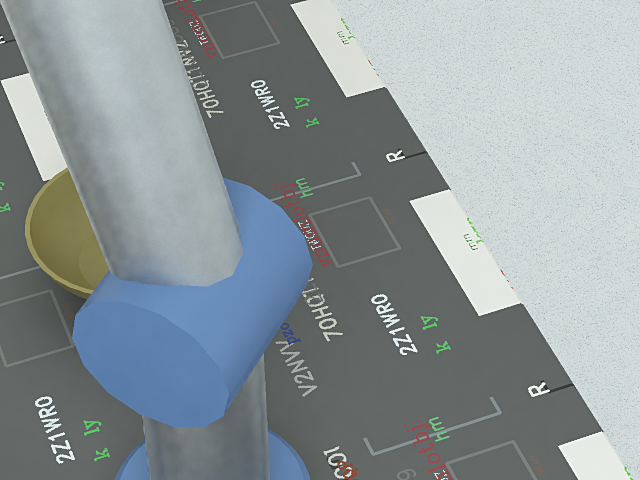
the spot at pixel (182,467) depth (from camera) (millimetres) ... 973
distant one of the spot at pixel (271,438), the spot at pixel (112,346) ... spot at pixel (271,438)
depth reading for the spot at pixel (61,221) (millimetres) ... 1204
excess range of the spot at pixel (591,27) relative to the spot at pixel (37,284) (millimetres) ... 1616
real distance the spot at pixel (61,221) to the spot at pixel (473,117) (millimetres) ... 1528
